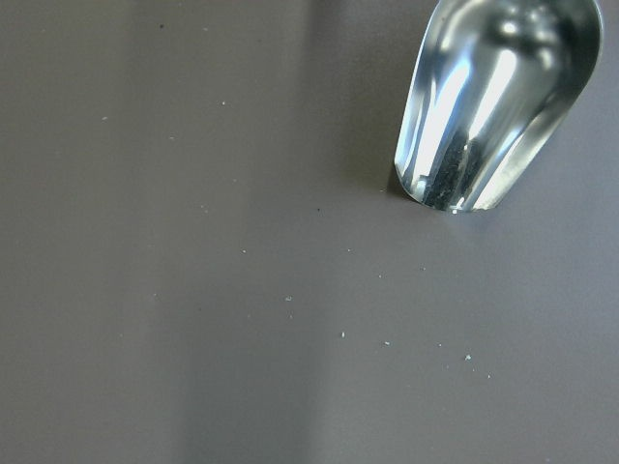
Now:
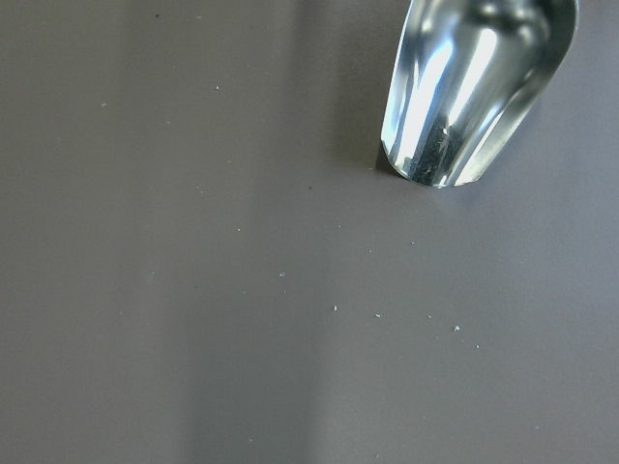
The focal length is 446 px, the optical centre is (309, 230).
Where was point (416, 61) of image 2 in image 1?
[433, 80]
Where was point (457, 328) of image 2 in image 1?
[469, 357]
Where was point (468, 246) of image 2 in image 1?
[481, 272]
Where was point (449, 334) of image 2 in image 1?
[459, 364]
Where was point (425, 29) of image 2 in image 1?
[442, 48]
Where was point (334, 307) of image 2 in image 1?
[341, 334]
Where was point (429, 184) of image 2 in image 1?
[442, 208]
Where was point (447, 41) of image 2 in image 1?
[465, 61]
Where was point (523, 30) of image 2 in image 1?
[543, 52]
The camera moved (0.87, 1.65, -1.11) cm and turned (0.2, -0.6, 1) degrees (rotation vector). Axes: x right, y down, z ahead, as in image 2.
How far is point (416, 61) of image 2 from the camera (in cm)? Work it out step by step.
Match in image 1: (433, 80)
Lens distortion: small
Corrected for the turn = (433, 80) rotated by (-0.2, 0.6, -1) degrees = (435, 79)
Shift in x = 435 − 416 = 19 px
Pixels from centre = 435 − 309 = 126 px
Depth = (focal length × move right − pixels from centre × move ahead) ÷ shift = (446 × 0.87 − 126 × (-1.11)) ÷ 19 = (388.02 − (-139.86)) ÷ 19 = 527.88 ÷ 19 = 27.8 cm
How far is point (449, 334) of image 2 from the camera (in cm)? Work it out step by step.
Match in image 1: (459, 364)
Lens distortion: small
Corrected for the turn = (459, 364) rotated by (-0.2, 0.6, -1) degrees = (467, 363)
Shift in y = 363 − 334 = 29 px
Pixels from centre = 363 − 230 = 133 px
Depth = (focal length × move down − pixels from centre × move ahead) ÷ shift = (446 × 1.65 − 133 × (-1.11)) ÷ 29 = (735.9 − (-147.63)) ÷ 29 = 883.53 ÷ 29 = 30.5 cm
